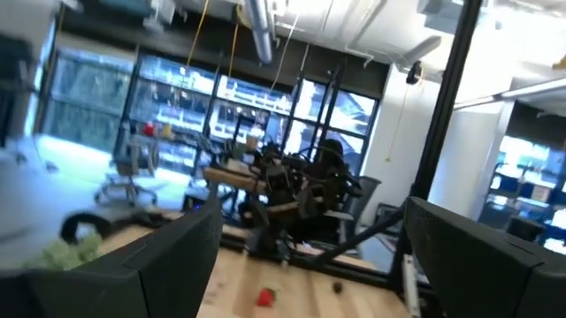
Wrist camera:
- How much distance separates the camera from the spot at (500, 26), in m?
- 2.90 m
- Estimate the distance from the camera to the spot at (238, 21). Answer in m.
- 4.51 m
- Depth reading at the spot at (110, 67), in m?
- 4.43 m
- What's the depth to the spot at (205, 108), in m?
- 4.56 m
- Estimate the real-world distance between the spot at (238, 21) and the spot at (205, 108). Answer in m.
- 1.46 m
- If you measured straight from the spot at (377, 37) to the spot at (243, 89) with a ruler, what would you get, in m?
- 2.14 m
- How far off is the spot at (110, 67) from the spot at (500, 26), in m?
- 5.16 m
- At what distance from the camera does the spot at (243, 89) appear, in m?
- 4.60 m
